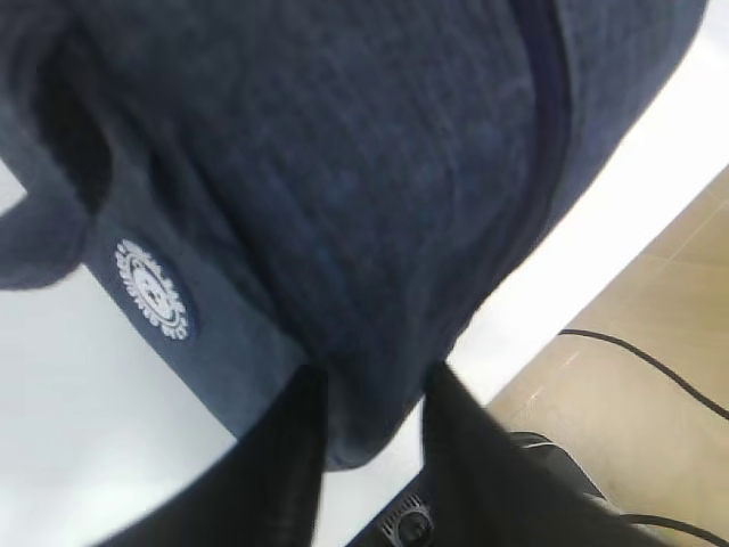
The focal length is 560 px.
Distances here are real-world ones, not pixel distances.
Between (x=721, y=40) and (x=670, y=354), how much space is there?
81.2cm

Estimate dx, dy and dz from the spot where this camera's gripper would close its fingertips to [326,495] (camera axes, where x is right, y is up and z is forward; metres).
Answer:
(-0.017, -0.062, 0.101)

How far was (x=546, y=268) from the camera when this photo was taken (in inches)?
10.66

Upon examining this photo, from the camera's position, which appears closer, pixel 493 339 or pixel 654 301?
pixel 493 339

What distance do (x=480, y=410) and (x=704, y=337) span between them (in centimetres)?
113.1

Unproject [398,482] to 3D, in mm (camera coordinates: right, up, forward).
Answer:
(14, -92, 228)

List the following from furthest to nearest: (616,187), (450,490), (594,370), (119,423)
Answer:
1. (594,370)
2. (616,187)
3. (119,423)
4. (450,490)

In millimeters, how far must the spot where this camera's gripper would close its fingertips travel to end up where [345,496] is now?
120

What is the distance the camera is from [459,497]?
84 millimetres

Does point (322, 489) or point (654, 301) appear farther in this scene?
point (654, 301)

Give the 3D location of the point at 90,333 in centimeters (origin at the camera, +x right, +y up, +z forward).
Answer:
(-10.8, -3.1, 22.3)

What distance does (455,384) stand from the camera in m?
0.105

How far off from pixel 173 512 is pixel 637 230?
27.6cm

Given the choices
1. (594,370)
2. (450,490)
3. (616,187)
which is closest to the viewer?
(450,490)

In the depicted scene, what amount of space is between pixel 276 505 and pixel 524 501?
3.1cm

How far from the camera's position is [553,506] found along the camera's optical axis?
6.9 centimetres

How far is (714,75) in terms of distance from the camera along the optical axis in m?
0.332

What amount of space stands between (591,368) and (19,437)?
939 mm

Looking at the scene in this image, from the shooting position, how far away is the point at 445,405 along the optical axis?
0.097m

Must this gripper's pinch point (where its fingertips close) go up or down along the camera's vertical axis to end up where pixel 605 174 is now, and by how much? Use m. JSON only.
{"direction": "up", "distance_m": 0.074}

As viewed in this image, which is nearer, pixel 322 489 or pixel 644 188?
pixel 322 489

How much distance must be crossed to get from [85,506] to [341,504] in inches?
3.67

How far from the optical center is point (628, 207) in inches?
11.44

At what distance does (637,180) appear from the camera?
0.297 meters

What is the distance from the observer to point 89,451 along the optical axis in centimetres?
21.0

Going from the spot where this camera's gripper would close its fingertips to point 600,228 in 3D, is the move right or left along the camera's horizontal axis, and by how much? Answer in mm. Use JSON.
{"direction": "right", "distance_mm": 117}

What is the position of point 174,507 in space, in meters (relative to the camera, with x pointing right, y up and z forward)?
(-0.023, -0.031, 0.069)
